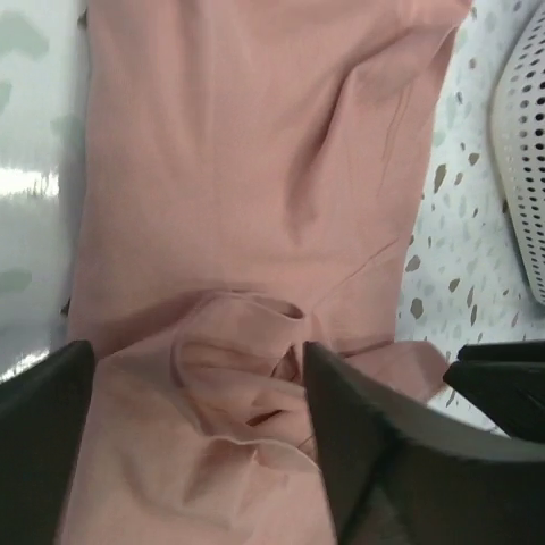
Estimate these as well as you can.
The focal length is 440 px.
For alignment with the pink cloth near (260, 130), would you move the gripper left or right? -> right
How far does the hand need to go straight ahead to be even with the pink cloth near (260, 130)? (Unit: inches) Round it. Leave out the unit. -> 5
